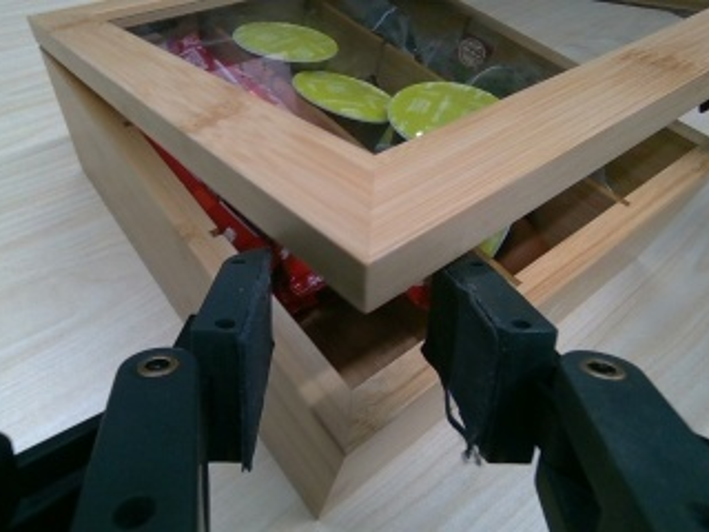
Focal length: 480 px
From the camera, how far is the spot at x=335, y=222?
About 3.3 in.
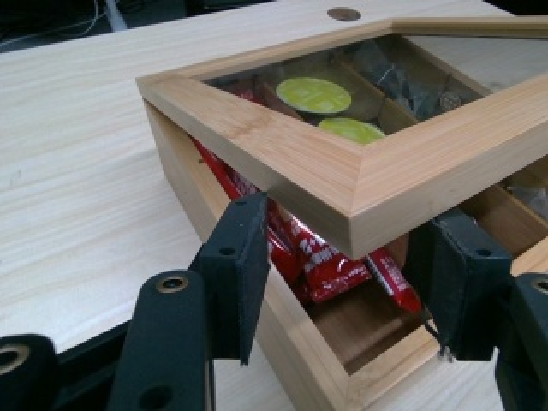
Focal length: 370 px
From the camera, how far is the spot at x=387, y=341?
About 8.5 in.
